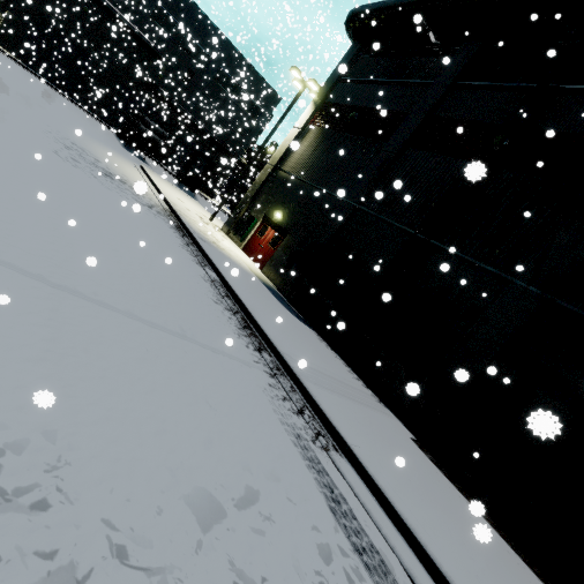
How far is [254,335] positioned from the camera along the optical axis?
350 inches

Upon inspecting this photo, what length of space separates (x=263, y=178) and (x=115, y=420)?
19968mm

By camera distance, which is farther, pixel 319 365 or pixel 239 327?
pixel 319 365

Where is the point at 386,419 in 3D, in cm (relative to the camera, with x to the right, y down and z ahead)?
(241, 331, 971)

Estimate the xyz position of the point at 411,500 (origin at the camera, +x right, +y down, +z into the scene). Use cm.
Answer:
(195, 344, 617)

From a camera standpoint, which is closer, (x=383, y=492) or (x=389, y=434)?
(x=383, y=492)

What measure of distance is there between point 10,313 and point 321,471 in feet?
15.0

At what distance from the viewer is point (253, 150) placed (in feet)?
202

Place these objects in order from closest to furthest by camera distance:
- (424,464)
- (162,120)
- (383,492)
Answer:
(383,492)
(424,464)
(162,120)

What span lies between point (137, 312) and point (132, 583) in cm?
413

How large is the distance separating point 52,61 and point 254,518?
1773 inches

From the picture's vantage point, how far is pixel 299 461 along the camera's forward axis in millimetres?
5333

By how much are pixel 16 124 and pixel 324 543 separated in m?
14.6

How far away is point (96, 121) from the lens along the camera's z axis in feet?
113

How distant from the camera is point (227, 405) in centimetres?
528

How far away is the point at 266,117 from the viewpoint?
45.8 meters

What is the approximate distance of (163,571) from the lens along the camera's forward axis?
2.58m

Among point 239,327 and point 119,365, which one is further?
point 239,327

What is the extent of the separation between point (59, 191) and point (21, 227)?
3.51 meters

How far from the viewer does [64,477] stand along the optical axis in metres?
2.66

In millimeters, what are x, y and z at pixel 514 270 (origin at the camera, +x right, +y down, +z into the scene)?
(6070, -581, 10628)

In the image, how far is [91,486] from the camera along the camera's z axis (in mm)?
2753

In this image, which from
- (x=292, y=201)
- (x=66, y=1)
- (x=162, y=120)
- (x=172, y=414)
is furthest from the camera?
(x=162, y=120)
